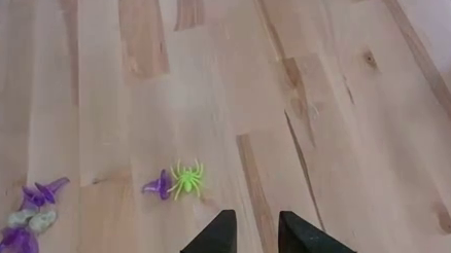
[request] Judged from the camera's view, is the sentence 'the small purple trinket at (x=158, y=186) is not on the gripper's left' true or false?
[reply] False.
[request] From the camera's view, which way, right or left, would the gripper need to slide to meet the small purple trinket at (x=158, y=186)?
[reply] Left.
